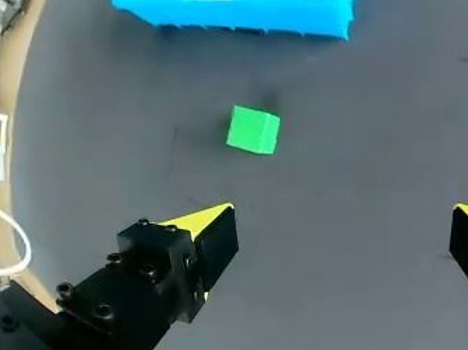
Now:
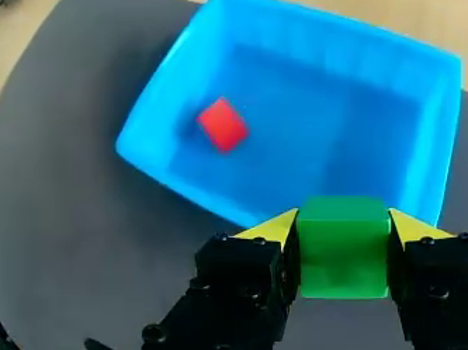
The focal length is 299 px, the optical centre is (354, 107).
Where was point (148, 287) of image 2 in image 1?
[150, 131]
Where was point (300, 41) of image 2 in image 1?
out of view
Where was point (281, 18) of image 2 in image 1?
out of view
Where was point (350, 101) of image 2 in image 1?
out of view
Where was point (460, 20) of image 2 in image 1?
out of view
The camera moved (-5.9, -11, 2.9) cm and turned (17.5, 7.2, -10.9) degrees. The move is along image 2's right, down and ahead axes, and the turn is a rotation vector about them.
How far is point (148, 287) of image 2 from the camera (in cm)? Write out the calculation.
In image 1: (150, 131)
Lens distortion: too large to triangulate
Depth by eye ≈ 18.4 cm
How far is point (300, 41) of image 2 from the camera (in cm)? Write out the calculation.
In image 1: out of view, so can't triangulate
Depth by eye ≈ 26.6 cm
